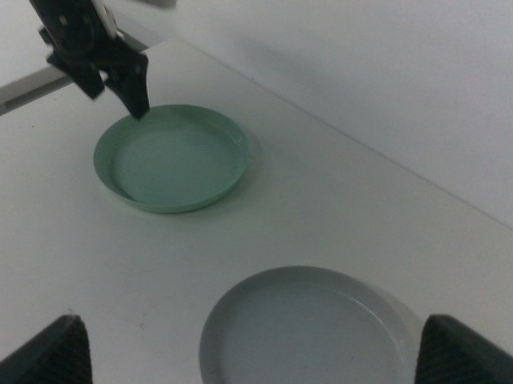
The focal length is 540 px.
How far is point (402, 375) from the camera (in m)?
0.471
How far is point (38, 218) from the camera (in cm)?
59.9
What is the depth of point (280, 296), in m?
0.522
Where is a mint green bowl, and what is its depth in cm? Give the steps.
Location: (171, 156)
Endpoints: (94, 158), (248, 158)
Size in the image = 248 - 94 = 154 px
True size ≈ 18.6 cm
Distance = focal length · true size / size in the image = 540 · 18.6 / 154 = 65.2 cm
